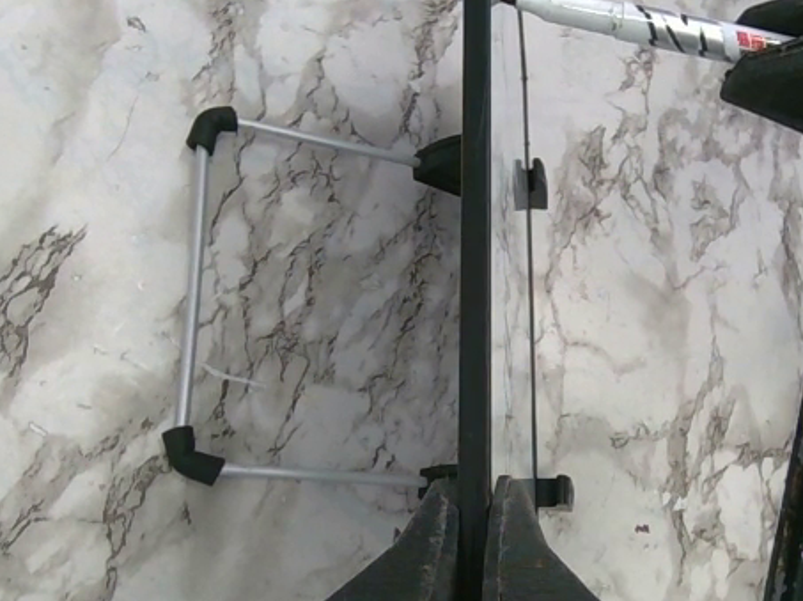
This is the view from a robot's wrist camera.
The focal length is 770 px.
Operator: how far is the hand from the white marker at [649, 27] at the finger tips
A: 7.3 cm B: 14.3 cm
Robot: B
